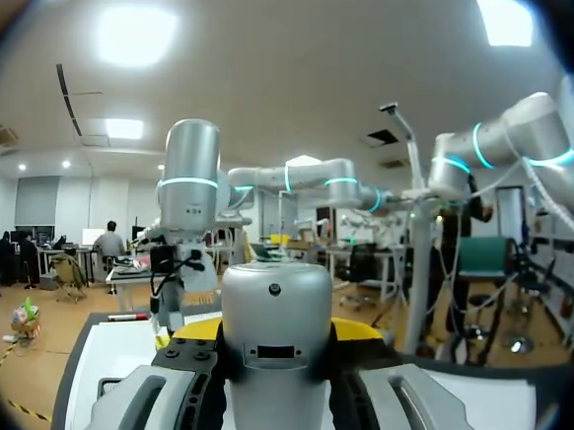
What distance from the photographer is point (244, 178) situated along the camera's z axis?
0.806 metres

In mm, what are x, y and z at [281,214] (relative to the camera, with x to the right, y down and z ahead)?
(-138, -12, 5350)

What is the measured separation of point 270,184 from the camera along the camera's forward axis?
810 mm

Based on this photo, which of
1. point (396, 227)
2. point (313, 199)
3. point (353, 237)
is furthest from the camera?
point (313, 199)

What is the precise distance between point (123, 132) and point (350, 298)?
4394mm

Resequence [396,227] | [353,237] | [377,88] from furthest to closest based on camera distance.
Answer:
[353,237] > [396,227] > [377,88]

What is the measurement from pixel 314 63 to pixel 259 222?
4088 millimetres

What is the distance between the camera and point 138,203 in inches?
153.85

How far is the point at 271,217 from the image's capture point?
5431 mm

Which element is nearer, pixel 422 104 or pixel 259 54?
pixel 259 54

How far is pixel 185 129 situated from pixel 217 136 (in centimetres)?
5.9

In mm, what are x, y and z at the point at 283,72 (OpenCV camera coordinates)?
(-24, -1468, 1783)

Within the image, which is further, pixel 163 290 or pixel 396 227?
pixel 396 227

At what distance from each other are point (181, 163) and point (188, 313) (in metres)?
0.554

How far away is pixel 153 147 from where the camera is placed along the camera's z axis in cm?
311.9

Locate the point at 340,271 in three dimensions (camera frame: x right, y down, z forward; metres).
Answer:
(0.822, 0.853, 3.025)

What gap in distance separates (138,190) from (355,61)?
4801mm

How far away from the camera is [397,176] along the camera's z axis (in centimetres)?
440.5

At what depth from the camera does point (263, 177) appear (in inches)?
31.81

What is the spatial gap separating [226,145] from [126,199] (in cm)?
268.2

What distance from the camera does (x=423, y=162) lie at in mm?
3659

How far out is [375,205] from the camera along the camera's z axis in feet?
2.857

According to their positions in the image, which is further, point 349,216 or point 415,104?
point 349,216
